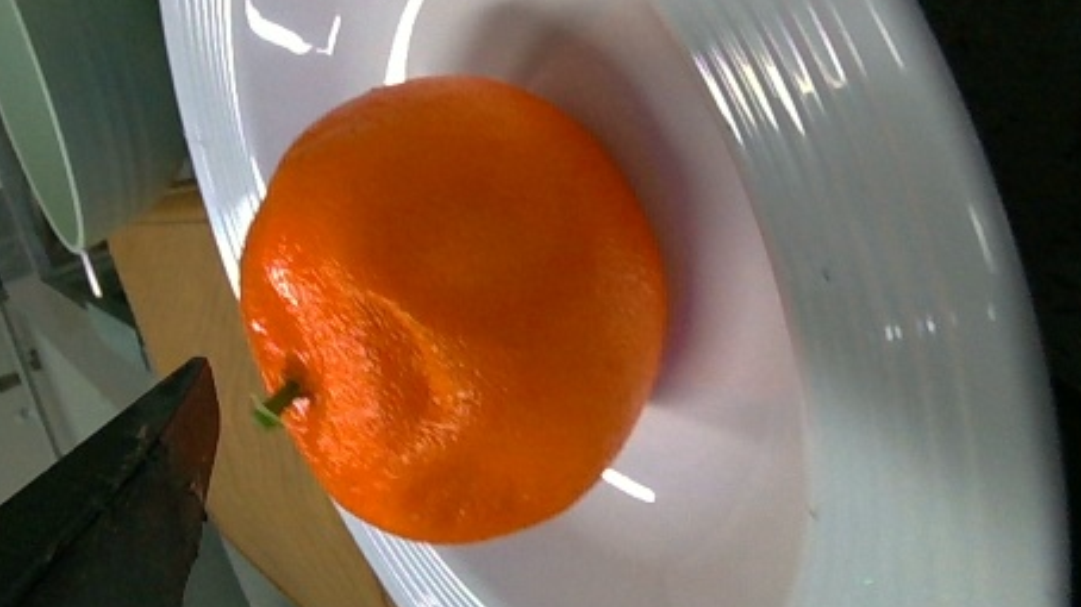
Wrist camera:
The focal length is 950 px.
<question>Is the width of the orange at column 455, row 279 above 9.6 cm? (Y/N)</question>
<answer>N.</answer>
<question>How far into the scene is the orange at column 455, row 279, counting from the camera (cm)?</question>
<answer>Approximately 12.6 cm.</answer>
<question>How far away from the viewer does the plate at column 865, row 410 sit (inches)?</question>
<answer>Approximately 3.6 in.</answer>
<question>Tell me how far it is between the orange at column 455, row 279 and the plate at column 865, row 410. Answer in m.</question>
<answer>Approximately 0.054 m.</answer>
